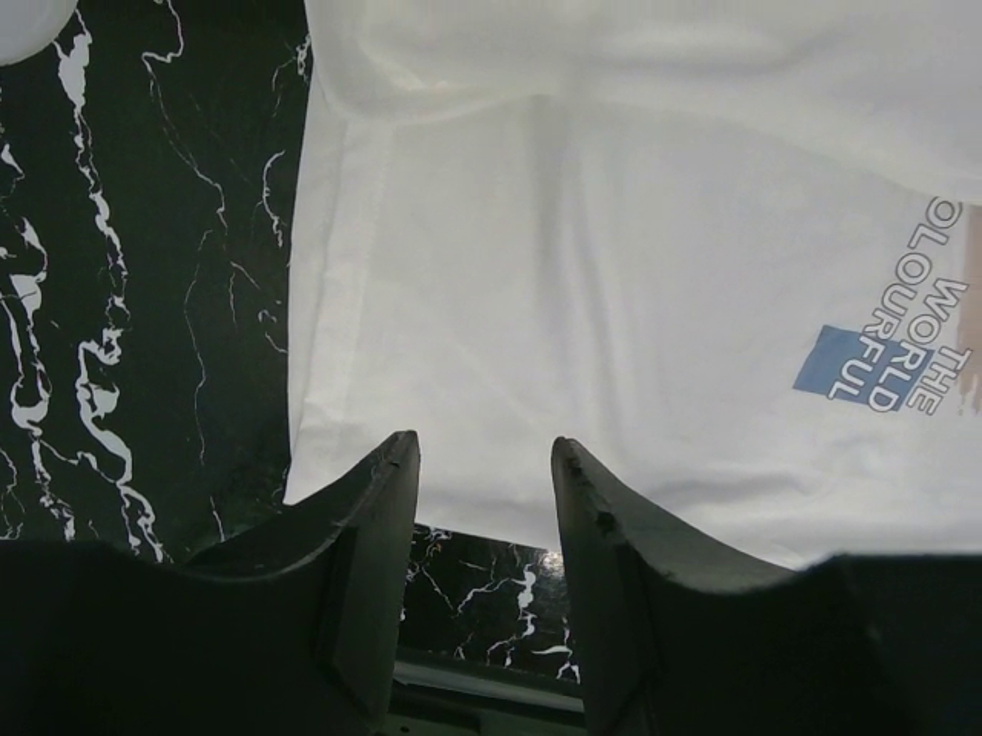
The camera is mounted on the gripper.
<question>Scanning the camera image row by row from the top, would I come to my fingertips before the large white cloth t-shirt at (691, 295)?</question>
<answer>No</answer>
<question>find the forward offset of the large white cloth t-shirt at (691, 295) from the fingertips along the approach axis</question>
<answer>About 4.2 inches</answer>
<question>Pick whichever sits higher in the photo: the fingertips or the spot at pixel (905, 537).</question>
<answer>The fingertips</answer>
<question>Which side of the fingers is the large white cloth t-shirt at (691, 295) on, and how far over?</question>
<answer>3.3 inches right</answer>
